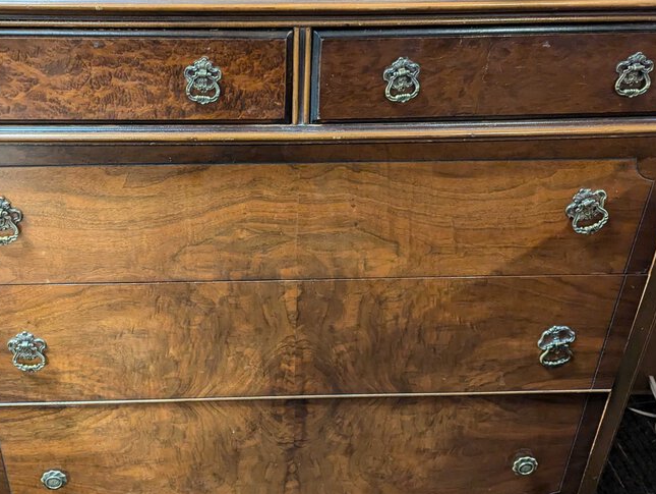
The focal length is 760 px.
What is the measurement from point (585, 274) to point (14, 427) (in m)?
0.94

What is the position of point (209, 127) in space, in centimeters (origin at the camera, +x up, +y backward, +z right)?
(16, -101, -16)

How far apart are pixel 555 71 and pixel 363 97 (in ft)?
0.83

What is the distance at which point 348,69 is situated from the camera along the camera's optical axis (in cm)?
100

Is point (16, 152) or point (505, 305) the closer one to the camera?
point (16, 152)

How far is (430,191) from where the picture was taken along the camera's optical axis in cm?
111

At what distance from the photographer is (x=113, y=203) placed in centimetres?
105

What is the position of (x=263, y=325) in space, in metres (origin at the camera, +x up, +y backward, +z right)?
(-0.12, -1.16, -0.10)

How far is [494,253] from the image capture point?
3.80ft

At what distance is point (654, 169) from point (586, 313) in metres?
0.24

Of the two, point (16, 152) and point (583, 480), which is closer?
point (16, 152)

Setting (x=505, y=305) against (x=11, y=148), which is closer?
(x=11, y=148)

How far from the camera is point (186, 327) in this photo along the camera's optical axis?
1.15m

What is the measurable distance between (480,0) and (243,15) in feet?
0.96

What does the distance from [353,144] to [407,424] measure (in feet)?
1.69

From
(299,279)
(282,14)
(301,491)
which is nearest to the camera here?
(282,14)

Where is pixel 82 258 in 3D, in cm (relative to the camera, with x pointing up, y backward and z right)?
(-2, -108, -36)

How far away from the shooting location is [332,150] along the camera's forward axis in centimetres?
106

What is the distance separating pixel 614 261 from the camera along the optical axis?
119 centimetres

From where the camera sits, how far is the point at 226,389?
1.21 metres

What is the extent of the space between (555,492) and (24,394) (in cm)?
96

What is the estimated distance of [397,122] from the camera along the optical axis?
1.04 metres

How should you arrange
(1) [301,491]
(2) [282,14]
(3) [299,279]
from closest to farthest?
1. (2) [282,14]
2. (3) [299,279]
3. (1) [301,491]
